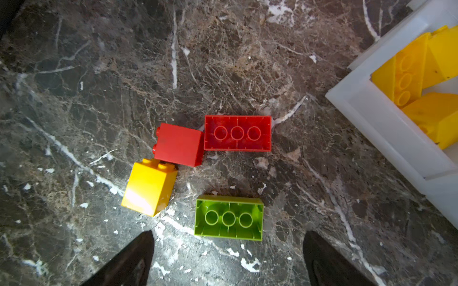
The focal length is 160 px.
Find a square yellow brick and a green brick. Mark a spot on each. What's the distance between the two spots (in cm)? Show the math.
Square yellow brick: pixel (153, 176), depth ~ 14.5 cm
Green brick: pixel (228, 217), depth ~ 15.6 cm
Difference in the image plane ~ 7.8 cm
Depth difference = 15.6 - 14.5 = 1.1 cm
Total distance = sqrt(difference in the image plane**2 + depth difference**2) = sqrt(7.8**2 + 1.1**2) = 7.9 cm
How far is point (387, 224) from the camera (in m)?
0.17
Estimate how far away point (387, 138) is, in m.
0.14
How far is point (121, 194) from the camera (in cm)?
17.6
